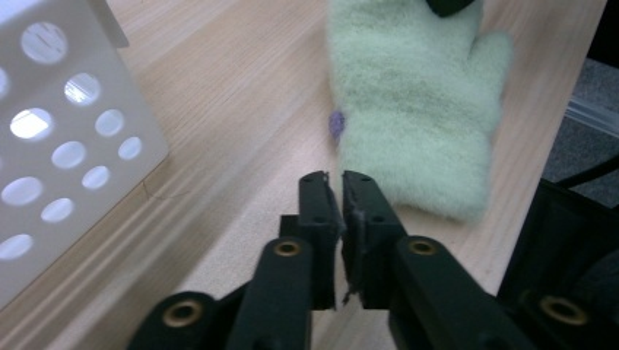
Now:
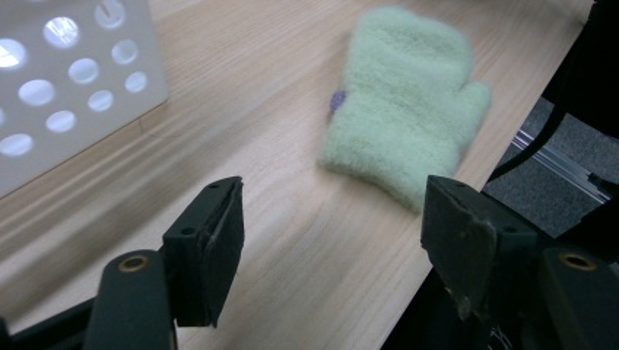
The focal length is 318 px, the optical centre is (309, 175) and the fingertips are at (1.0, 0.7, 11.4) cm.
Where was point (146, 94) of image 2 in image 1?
[144, 156]
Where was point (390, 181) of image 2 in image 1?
[426, 207]
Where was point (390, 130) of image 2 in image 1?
[407, 145]
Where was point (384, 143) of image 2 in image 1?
[407, 166]
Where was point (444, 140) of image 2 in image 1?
[470, 135]
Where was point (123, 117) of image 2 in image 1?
[125, 185]
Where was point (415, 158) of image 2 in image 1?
[444, 168]
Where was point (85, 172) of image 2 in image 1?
[94, 253]
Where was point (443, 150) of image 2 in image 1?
[472, 147]
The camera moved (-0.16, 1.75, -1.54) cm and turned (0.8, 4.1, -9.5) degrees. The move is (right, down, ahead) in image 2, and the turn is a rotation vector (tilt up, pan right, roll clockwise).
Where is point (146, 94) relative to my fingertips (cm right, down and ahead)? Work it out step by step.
In image 1: (144, 156)
Lens distortion: small
Without the rotation = (144, 156) rotated by (-0.8, -4.1, 9.5) degrees = (120, 130)
Parallax in y = 130 - 94 = 36 px
Pixels from centre = 130 - 175 = -45 px
Depth = (focal length · move down - pixels from centre · move ahead) / parallax = (318 · 1.75 - (-45) · (-1.54)) / 36 = (556.5 - 69.3) / 36 = 487.2 / 36 = 13.5 cm
Right of the camera = (x - centre x) · depth / focal length = (146 - 309) · 13.5 / 318 = -6.9 cm
Down from the camera = (y - centre y) · depth / focal length = (94 - 175) · 13.5 / 318 = -3.4 cm
Offset = (right, down, depth) - fingertips = (-6.9, -3.4, 13.5) - (1.0, 0.7, 11.4) = (-7.9, -4.1, 2.1) cm
Between the fingers? no
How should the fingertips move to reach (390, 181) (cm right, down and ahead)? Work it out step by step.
In image 1: (426, 207)
Lens distortion: small
Without the rotation = (426, 207) rotated by (-0.8, -4.1, 9.5) degrees = (394, 227)
Parallax in y = 227 - 181 = 46 px
Pixels from centre = 227 - 175 = 52 px
Depth = (focal length · move down - pixels from centre · move ahead) / parallax = (318 · 1.75 - 52 · (-1.54)) / 46 = (556.5 - (-80.08)) / 46 = 636.58 / 46 = 13.8 cm
Right of the camera = (x - centre x) · depth / focal length = (390 - 309) · 13.8 / 318 = 3.5 cm
Down from the camera = (y - centre y) · depth / focal length = (181 - 175) · 13.8 / 318 = 0.3 cm
Offset = (right, down, depth) - fingertips = (3.5, 0.3, 13.8) - (1.0, 0.7, 11.4) = (2.5, -0.4, 2.4) cm
Between the fingers? no
